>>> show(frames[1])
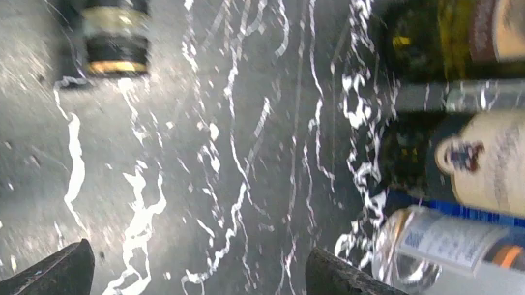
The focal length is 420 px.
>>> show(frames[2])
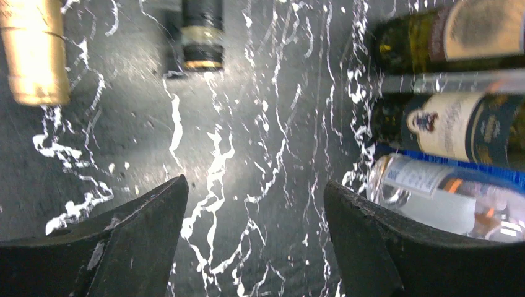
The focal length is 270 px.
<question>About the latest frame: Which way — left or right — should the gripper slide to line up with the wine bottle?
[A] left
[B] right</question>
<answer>[B]</answer>
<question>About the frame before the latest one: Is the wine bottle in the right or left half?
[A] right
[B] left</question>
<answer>[A]</answer>
